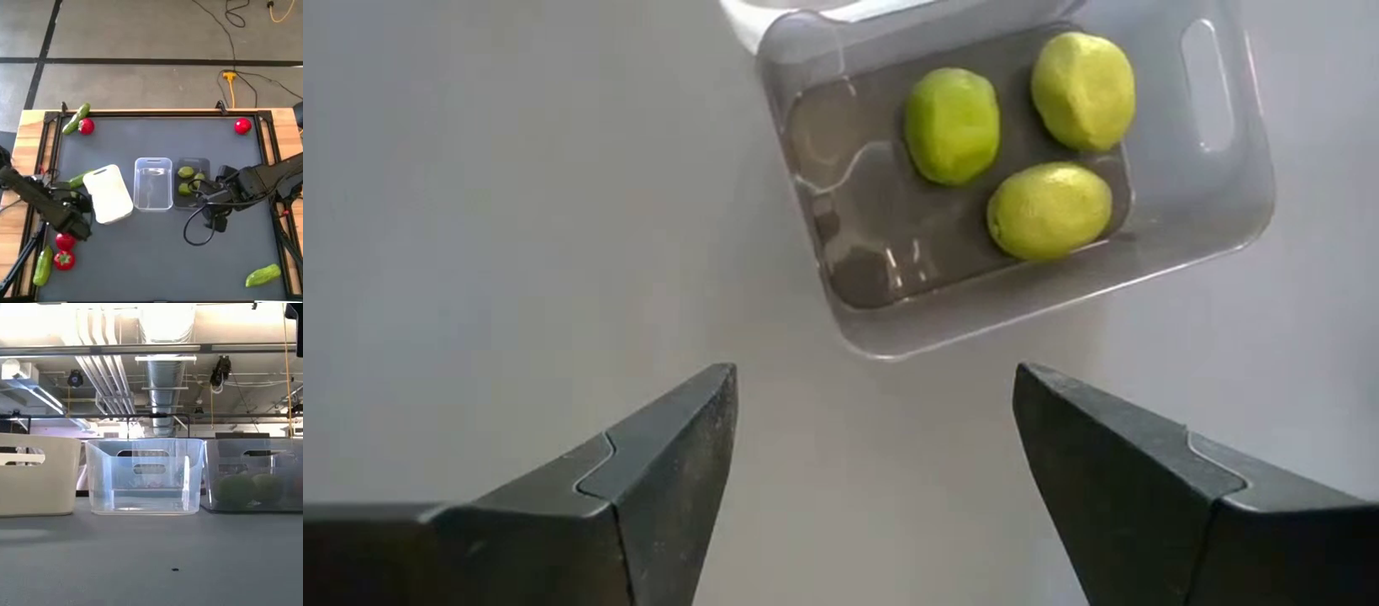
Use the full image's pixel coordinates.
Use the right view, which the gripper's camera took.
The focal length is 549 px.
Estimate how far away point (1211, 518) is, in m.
0.059
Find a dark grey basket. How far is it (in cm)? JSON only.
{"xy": [1178, 221], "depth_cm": 26.5}
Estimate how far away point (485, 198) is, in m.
0.272
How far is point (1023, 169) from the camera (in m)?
0.292
